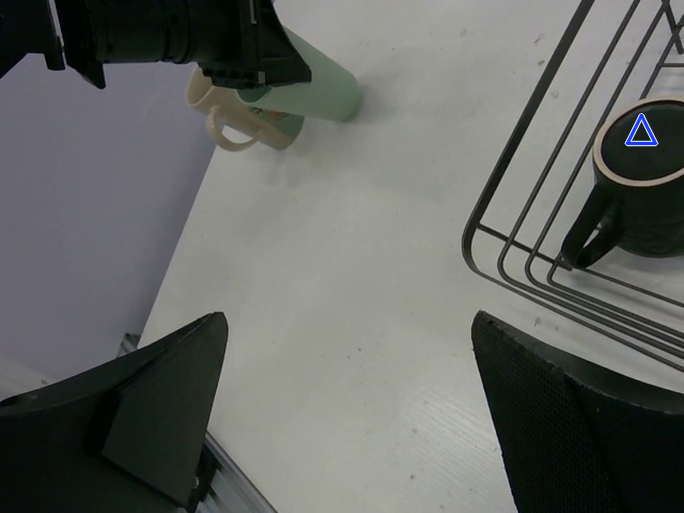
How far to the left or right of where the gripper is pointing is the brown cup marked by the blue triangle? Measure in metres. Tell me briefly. Best guess: 0.15 m right.
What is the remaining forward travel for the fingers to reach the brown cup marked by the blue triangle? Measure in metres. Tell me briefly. 0.10 m ahead.
